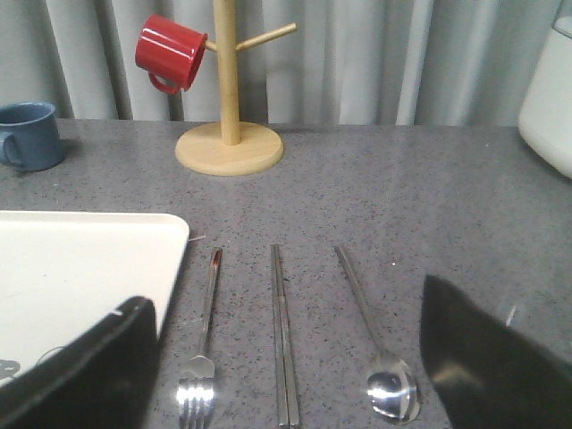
Question: Splitting the photo down the middle, which half would be wrong to throw away if the part of the white plate at pixel column 70, row 265 is needed, left or right?
Answer: Left.

Question: Which way does the fork at pixel column 195, row 392 travel if it's shoved inward, toward the photo's middle, left or right?
Answer: Right.

Question: From the camera's view, which side of the fork at pixel column 195, row 392 faces away from the spoon at pixel column 391, row 384, right or left, so a sideways reach there won't hit the spoon at pixel column 391, row 384?
Answer: Left.

Question: Would the part of the white plate at pixel column 70, row 265 be in the half of this photo touching the neighbouring image if the neighbour went on the right?
Answer: No.

Question: Which side of the image, left or right, is nearer to the spoon at pixel column 391, row 384?
Answer: Right.

